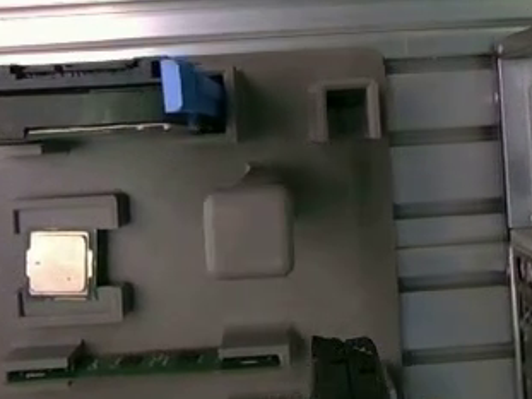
the processor chip at [59, 254] camera distance ... 34.3 cm.
the processor chip at [59, 254] breadth ... 3.4 cm.
